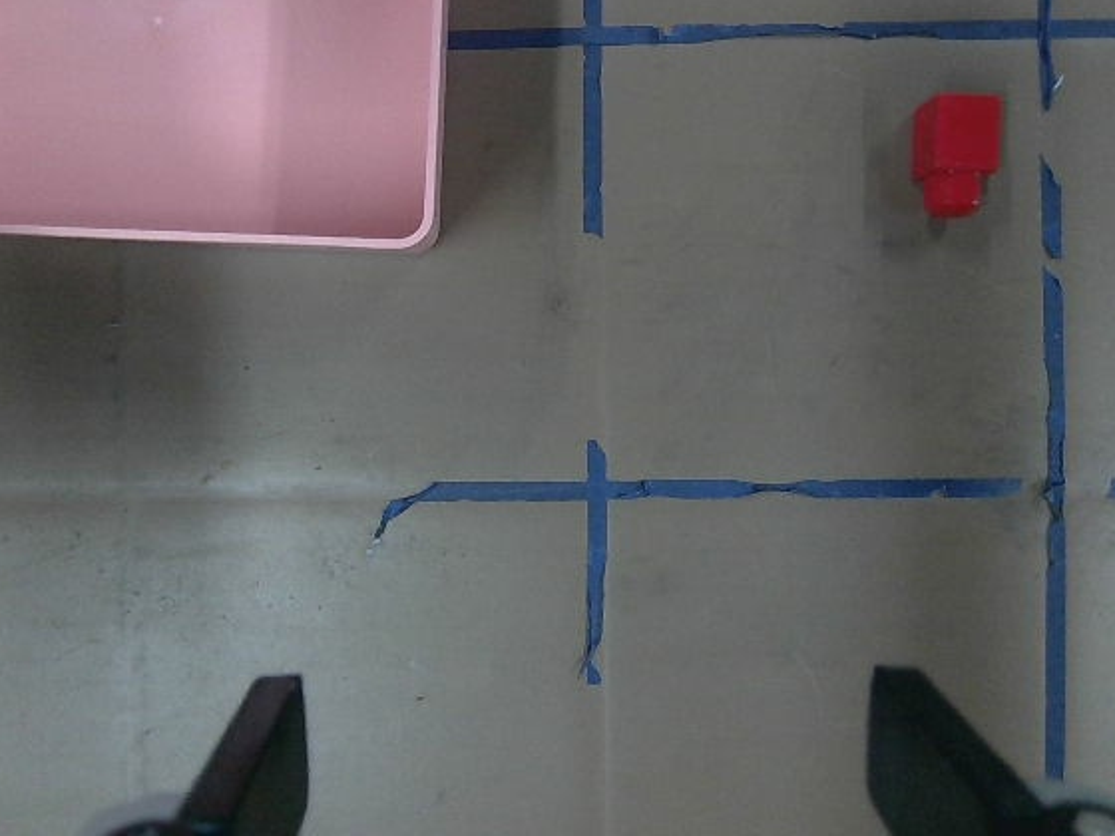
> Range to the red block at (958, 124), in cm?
The camera is 45.1 centimetres from the red block at (958, 124).
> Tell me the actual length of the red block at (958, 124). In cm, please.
It's 5.9 centimetres long.
